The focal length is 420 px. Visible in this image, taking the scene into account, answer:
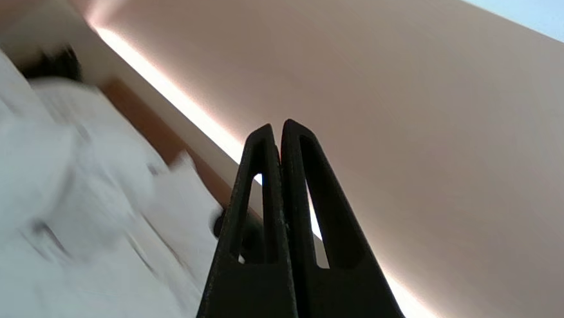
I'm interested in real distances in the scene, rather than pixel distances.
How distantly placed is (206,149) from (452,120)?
113.9cm

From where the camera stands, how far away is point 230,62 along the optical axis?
2259 mm

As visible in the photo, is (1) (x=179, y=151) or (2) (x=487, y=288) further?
(1) (x=179, y=151)

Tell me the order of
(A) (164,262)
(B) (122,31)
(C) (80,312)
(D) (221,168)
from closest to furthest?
1. (C) (80,312)
2. (A) (164,262)
3. (D) (221,168)
4. (B) (122,31)

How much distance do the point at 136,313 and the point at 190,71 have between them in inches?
62.96

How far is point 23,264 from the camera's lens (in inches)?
31.81

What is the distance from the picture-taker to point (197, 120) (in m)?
2.266

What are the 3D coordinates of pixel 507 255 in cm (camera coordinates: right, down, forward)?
(85.2, 36.9, 167.8)

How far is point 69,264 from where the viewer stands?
3.223 ft

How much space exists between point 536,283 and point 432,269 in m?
0.352

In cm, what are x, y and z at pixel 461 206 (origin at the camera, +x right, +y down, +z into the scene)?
(66.0, 17.6, 161.6)

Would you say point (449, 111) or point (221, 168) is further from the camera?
point (221, 168)

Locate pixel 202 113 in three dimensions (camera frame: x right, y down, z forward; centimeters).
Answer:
(-44.1, -24.8, 227.4)

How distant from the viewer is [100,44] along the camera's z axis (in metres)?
2.590

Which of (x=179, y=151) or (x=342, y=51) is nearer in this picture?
(x=342, y=51)

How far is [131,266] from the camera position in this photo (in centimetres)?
131.0

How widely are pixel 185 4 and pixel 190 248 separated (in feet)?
5.176

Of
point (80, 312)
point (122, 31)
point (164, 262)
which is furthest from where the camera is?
point (122, 31)

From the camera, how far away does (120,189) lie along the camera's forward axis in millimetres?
1049

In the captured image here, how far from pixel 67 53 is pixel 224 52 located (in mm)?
927

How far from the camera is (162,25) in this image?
8.347 feet

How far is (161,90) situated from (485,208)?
174.7cm

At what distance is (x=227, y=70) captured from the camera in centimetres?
227.6
